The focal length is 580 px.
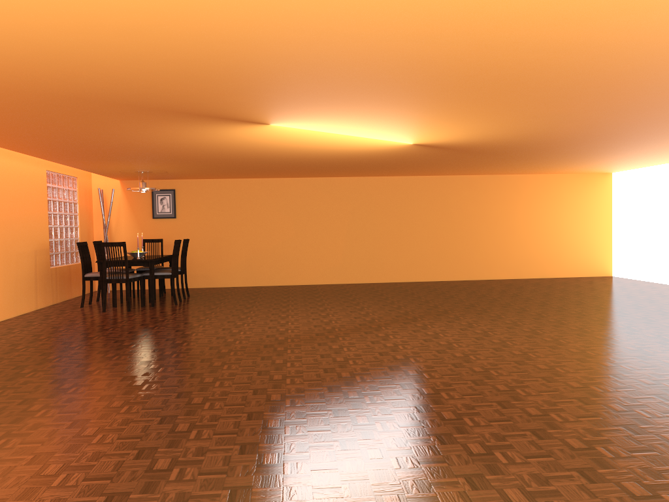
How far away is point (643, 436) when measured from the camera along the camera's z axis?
8.09ft

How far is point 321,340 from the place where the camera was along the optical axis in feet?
15.4

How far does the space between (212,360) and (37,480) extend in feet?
6.33

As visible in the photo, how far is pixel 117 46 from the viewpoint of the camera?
8.21 ft

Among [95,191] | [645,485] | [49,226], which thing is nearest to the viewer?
[645,485]

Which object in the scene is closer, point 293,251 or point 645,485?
point 645,485

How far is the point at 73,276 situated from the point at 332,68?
6513mm

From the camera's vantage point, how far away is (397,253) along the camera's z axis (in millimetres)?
9389

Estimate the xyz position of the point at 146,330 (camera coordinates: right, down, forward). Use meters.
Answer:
(-1.74, 0.73, 5.36)

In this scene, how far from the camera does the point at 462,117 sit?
432 centimetres

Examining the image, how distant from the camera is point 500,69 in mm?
3006

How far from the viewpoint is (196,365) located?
3.94 meters

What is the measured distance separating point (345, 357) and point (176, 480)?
2065mm

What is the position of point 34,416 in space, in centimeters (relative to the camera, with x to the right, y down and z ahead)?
(-150, 83, 290)

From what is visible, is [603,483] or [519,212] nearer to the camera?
[603,483]

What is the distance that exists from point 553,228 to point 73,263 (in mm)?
7466

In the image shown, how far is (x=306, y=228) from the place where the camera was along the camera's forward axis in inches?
365

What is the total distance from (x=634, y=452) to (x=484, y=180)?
7523mm

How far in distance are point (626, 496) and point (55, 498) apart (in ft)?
6.35

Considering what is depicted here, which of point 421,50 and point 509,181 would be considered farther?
point 509,181

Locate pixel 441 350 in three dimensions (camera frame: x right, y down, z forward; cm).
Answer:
(79, 73, 425)

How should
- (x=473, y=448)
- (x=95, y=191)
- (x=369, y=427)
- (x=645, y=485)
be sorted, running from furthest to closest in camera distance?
(x=95, y=191) > (x=369, y=427) > (x=473, y=448) > (x=645, y=485)

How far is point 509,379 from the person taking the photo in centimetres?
341
